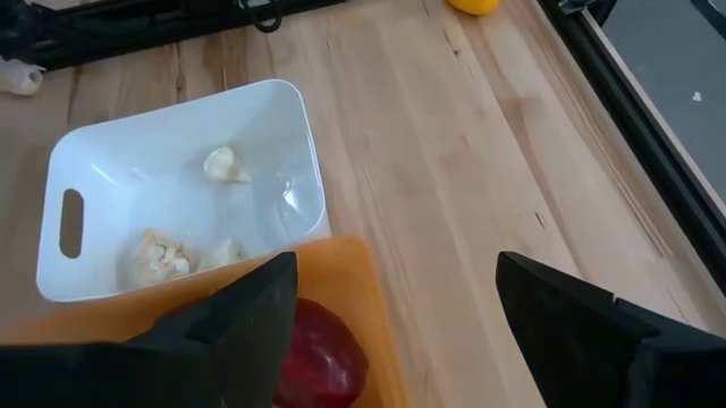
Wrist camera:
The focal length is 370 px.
(1) Should someone who says the whitish garlic bulb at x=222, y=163 appears left of the gripper in the wrist camera view be corrected?
Solution: no
(2) To get rid of the whitish garlic bulb with a single half-width crop, which side should I cut away, left or right?
Solution: left
